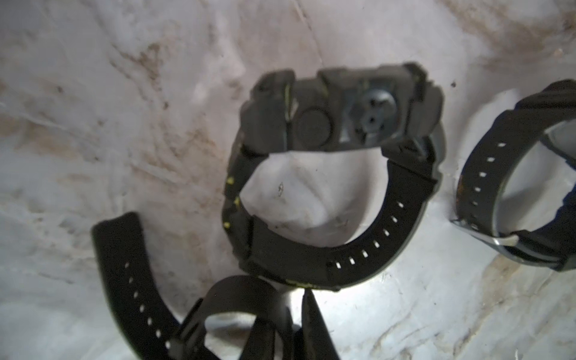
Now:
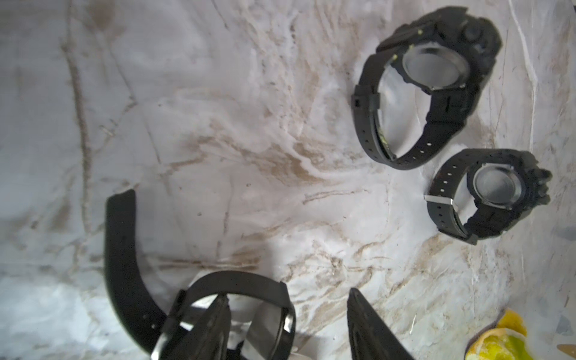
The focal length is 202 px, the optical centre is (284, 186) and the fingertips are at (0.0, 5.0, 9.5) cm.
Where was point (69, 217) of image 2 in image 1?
out of view
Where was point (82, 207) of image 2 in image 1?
out of view
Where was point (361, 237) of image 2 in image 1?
[369, 333]
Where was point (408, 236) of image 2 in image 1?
[450, 283]
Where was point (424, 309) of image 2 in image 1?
[530, 337]
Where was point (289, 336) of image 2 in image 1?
out of view
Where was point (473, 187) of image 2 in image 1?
[555, 146]
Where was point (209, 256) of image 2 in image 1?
out of view
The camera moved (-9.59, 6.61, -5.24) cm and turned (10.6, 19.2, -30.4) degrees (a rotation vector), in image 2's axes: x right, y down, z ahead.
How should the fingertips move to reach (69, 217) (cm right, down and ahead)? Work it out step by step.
In image 1: out of view, so can't triangulate
Estimated depth ≈ 8.4 cm
Right of the camera = (x − centre x) × depth ÷ focal length = (69 − 284) × 8.4 ÷ 202 = -8.9 cm
Down from the camera = (y − centre y) × depth ÷ focal length = (217 − 186) × 8.4 ÷ 202 = 1.3 cm
Offset = (right, down, depth) − fingertips = (-8.9, 1.3, 8.4) − (0.0, 5.0, 9.5) = (-8.9, -3.7, -1.1) cm
Between the fingers? no
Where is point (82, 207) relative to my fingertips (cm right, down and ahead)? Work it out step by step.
In image 1: out of view, so can't triangulate
Estimated depth ≈ 8.6 cm
Right of the camera = (x − centre x) × depth ÷ focal length = (82 − 284) × 8.6 ÷ 202 = -8.6 cm
Down from the camera = (y − centre y) × depth ÷ focal length = (207 − 186) × 8.6 ÷ 202 = 0.9 cm
Offset = (right, down, depth) − fingertips = (-8.6, 0.9, 8.6) − (0.0, 5.0, 9.5) = (-8.6, -4.1, -0.9) cm
Between the fingers? no
